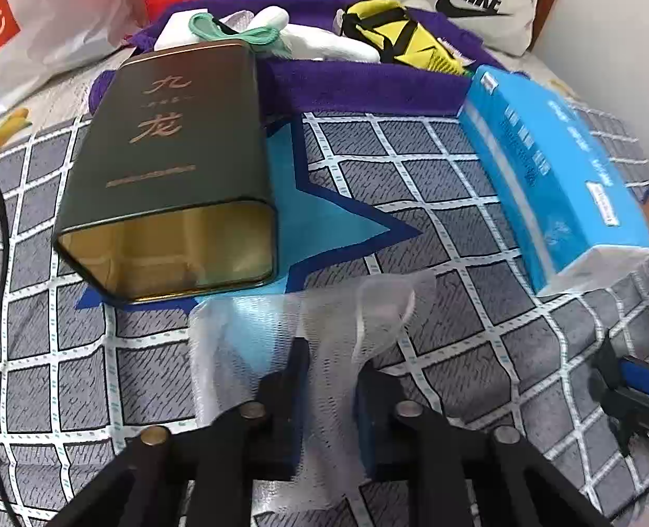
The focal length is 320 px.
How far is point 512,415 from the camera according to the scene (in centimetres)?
11.9

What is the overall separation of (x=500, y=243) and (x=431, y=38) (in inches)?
7.81

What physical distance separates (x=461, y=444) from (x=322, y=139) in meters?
0.173

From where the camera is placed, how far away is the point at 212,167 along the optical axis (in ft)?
0.298

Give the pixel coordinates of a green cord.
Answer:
(262, 36)

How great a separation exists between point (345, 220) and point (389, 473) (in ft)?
0.395

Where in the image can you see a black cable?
(4, 243)

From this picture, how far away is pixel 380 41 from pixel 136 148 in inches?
8.67

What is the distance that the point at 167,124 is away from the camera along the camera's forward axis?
0.098 meters

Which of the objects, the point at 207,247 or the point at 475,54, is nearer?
the point at 207,247

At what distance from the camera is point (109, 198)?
8.2 cm

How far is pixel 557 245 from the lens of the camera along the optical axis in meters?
0.132

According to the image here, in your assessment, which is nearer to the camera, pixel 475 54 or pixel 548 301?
pixel 548 301

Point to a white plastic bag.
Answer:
(20, 24)

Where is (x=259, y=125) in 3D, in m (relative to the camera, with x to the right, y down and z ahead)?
(-0.024, -0.050, 0.108)

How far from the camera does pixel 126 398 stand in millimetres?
104

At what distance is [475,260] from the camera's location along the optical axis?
15.9cm

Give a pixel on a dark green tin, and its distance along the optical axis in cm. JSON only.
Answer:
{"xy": [177, 175], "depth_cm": 8.8}

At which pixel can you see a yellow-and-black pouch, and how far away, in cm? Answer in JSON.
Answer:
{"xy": [396, 34], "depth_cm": 22.3}

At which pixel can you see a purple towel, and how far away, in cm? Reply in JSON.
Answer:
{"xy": [360, 87], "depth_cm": 18.7}

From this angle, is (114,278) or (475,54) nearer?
(114,278)

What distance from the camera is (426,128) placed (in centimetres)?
21.2

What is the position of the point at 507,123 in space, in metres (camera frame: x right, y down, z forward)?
(0.113, -0.087, 0.162)
